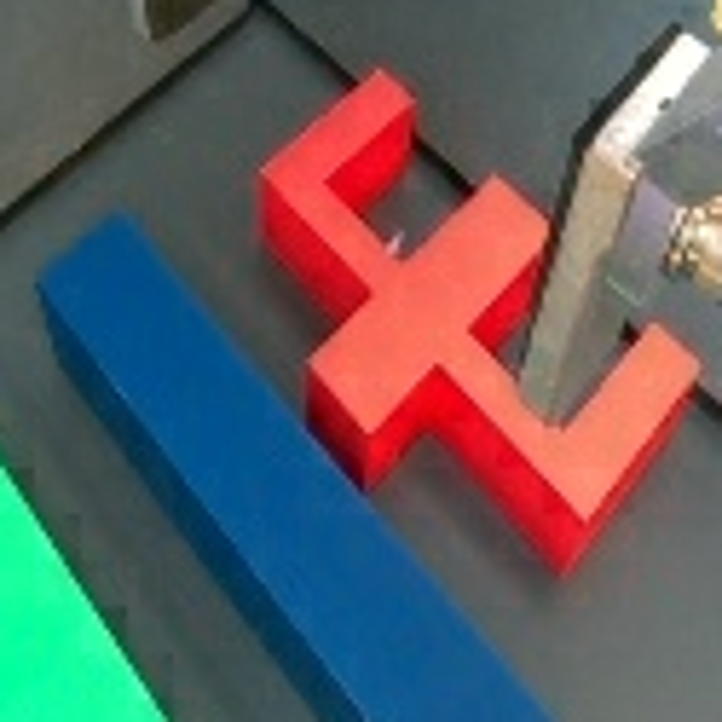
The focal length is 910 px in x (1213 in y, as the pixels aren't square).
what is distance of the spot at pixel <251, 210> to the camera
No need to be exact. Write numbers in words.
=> Thirty-eight centimetres.
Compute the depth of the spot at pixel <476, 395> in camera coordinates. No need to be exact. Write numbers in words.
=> Thirty-one centimetres.
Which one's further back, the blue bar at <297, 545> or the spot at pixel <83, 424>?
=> The spot at pixel <83, 424>.
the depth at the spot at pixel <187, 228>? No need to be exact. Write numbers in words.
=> Thirty-seven centimetres.
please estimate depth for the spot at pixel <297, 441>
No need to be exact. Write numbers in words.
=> Twenty-nine centimetres.
